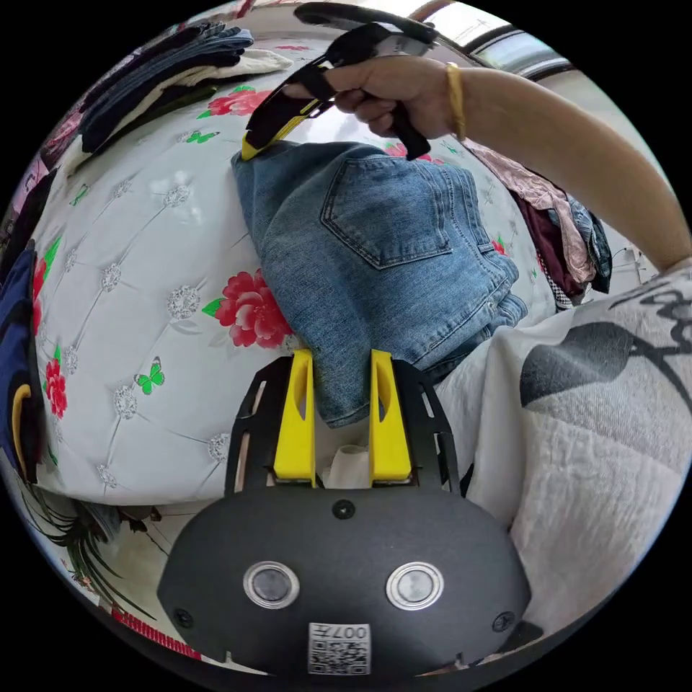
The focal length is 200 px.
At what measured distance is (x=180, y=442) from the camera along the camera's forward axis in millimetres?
159

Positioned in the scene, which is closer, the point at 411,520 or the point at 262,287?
the point at 411,520

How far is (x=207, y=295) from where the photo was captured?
183 mm

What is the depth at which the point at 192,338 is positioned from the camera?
0.176 metres

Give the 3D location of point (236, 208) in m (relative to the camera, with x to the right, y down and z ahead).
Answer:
(-0.141, -0.177, 0.191)

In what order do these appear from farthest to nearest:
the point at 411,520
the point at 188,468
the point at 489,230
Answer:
the point at 489,230 → the point at 188,468 → the point at 411,520

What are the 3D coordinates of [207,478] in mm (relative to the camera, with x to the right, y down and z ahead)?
(-160, 142, 165)

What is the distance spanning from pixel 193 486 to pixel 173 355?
151 millimetres

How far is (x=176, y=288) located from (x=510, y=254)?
0.668m

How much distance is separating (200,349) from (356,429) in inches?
7.72

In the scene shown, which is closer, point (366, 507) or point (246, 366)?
point (366, 507)

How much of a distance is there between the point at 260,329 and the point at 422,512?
8.17 inches

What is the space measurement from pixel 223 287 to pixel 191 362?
88mm

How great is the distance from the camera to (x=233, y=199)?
0.618ft

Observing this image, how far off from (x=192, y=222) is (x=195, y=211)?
0.057 ft

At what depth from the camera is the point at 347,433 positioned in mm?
225

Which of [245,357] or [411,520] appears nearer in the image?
[411,520]

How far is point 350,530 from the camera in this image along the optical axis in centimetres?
4.1

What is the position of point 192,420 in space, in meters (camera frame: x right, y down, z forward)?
(-0.168, 0.073, 0.168)

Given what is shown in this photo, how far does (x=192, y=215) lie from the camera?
17.1cm

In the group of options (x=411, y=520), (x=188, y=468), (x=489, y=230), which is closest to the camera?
(x=411, y=520)

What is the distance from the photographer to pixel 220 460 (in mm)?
171

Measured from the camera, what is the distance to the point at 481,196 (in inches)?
14.32
